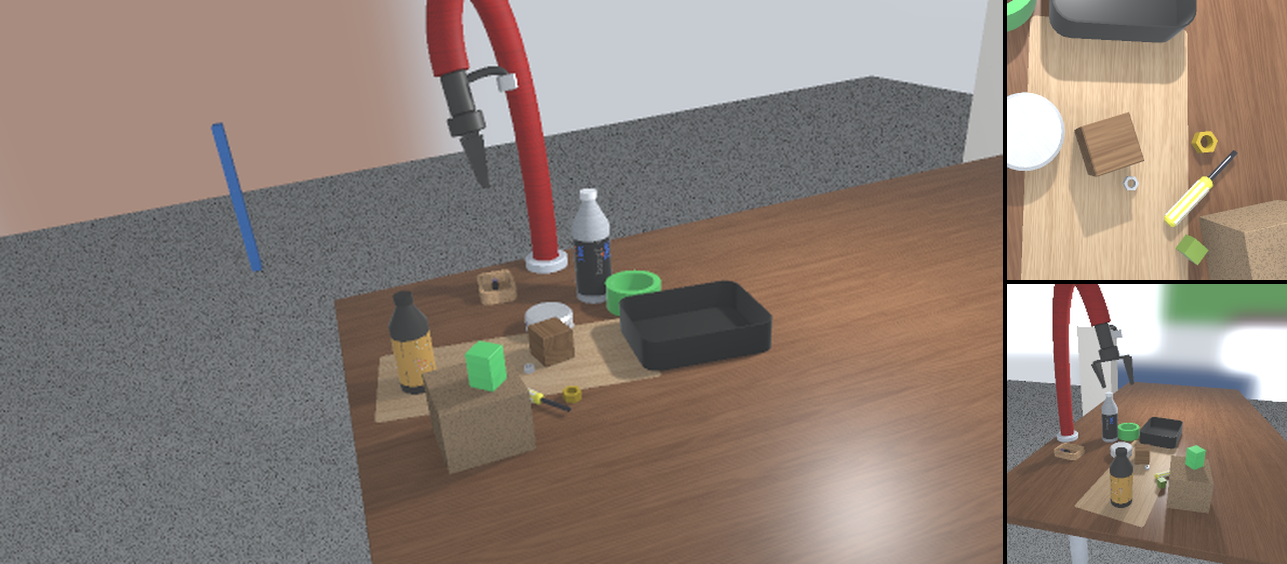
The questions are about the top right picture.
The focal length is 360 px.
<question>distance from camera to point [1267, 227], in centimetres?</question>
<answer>Its depth is about 38.7 centimetres.</answer>
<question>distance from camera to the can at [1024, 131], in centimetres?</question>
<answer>Its depth is about 36.8 centimetres.</answer>
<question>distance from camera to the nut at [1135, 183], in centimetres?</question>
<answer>Its depth is about 43.6 centimetres.</answer>
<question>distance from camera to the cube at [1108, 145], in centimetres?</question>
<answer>Its depth is about 37.7 centimetres.</answer>
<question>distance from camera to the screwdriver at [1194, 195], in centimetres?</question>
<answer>Its depth is about 44.9 centimetres.</answer>
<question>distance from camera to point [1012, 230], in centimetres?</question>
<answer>Its depth is about 39.2 centimetres.</answer>
